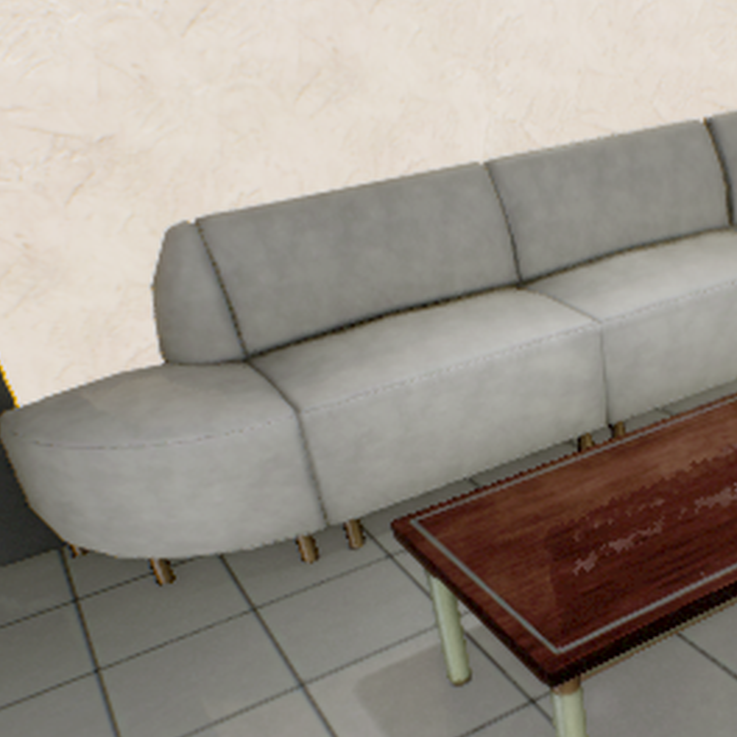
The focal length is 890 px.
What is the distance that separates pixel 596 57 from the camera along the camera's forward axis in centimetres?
419

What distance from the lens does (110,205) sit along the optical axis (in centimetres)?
365

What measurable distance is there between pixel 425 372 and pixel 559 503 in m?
1.05

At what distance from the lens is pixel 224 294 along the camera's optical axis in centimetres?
359

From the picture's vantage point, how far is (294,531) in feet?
10.5

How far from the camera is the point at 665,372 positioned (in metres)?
3.60

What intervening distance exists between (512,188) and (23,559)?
247cm

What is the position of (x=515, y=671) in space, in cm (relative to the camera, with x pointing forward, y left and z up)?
(246, -42, -88)

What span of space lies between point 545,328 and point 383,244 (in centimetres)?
76

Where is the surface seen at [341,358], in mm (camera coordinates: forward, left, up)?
(3398, 69, 15)

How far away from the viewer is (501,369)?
331 cm

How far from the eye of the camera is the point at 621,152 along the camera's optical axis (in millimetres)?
4140

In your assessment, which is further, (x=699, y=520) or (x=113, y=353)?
(x=113, y=353)

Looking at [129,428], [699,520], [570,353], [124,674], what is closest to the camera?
[699,520]

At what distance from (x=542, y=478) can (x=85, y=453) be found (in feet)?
5.15

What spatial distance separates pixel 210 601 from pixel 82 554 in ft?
2.47

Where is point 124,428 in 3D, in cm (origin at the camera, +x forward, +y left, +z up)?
(316, 76, -22)

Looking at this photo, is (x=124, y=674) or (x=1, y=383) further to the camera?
(x=1, y=383)

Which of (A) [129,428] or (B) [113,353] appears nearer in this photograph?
(A) [129,428]

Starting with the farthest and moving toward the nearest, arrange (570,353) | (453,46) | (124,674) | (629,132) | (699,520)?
(629,132), (453,46), (570,353), (124,674), (699,520)

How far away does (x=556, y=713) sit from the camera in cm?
179

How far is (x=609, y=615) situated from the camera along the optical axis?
1.78 m

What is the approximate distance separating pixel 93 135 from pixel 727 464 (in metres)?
2.48
